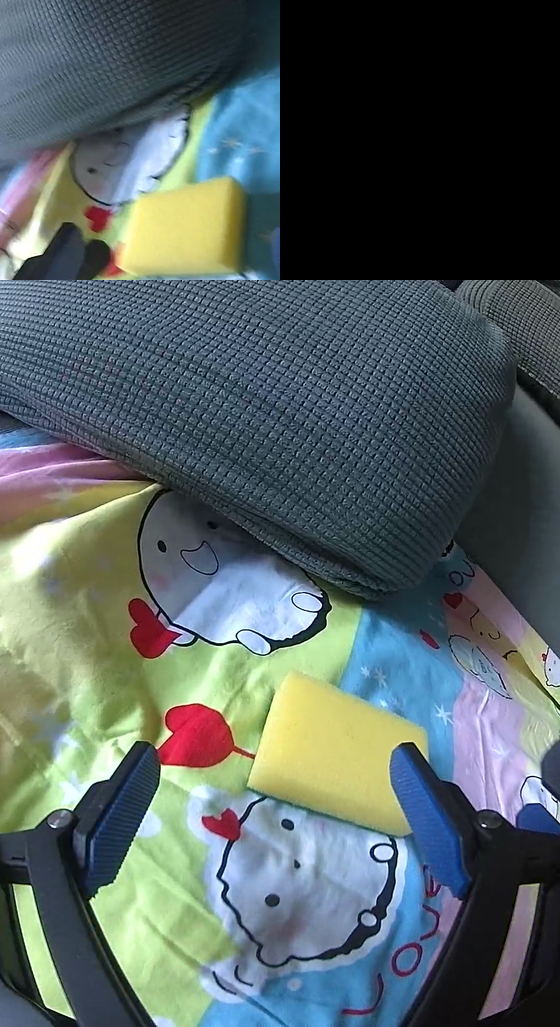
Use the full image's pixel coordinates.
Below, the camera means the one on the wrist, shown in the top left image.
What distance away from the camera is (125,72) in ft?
0.940

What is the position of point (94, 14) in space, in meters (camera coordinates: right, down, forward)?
(-0.044, -0.115, 0.269)

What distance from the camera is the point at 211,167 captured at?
0.826 feet

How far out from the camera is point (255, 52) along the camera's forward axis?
32.2cm

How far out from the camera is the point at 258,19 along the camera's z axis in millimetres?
352

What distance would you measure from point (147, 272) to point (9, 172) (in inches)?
14.92

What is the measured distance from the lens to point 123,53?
0.906 feet

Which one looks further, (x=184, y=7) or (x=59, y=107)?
(x=59, y=107)

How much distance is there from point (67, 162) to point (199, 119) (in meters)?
0.171

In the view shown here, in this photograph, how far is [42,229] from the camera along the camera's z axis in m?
0.325

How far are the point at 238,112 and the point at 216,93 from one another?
0.054 m

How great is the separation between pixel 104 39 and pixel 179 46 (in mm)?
70

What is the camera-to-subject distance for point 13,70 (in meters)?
0.338

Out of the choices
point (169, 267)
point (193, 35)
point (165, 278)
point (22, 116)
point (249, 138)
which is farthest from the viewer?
point (22, 116)

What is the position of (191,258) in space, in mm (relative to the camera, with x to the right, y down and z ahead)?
(30, 73, 179)

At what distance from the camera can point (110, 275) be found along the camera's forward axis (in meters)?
0.248

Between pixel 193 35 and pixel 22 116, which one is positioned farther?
pixel 22 116
